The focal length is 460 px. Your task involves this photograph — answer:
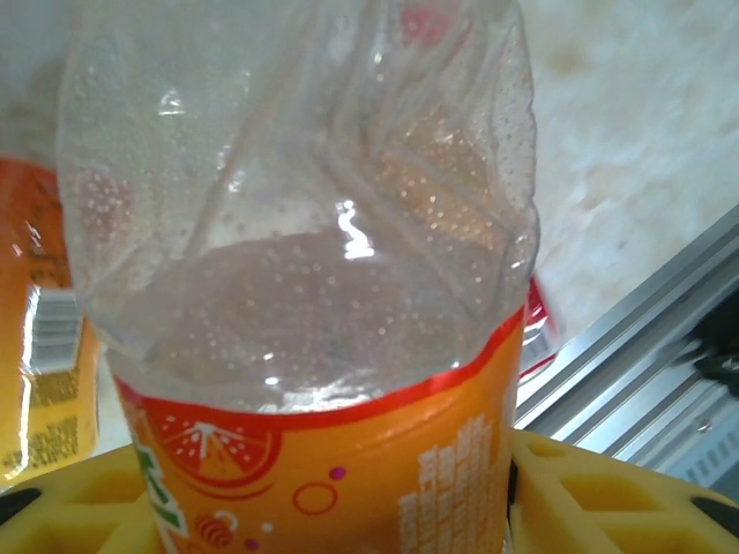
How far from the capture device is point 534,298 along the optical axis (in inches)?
8.29

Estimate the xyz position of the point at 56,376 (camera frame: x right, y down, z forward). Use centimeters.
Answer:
(-11.8, 3.7, 17.4)

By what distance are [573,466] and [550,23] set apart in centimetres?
27.6

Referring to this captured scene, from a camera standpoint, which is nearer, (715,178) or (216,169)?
(216,169)

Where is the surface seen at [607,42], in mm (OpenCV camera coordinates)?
(151, -146, 275)

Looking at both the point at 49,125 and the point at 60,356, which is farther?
the point at 49,125

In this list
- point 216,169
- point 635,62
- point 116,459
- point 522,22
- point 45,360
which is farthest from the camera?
point 635,62

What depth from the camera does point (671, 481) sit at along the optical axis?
0.068m

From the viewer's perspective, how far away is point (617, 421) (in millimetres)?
314

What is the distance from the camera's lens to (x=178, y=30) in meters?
0.201

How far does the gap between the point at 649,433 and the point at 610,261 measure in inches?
5.24

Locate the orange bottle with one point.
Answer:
[300,299]

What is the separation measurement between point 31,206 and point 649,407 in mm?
380

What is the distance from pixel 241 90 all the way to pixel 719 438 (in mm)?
408

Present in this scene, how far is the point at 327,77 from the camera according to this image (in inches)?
8.39

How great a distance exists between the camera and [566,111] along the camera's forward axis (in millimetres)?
274

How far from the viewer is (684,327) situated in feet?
1.048

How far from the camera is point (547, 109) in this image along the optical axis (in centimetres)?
27.1
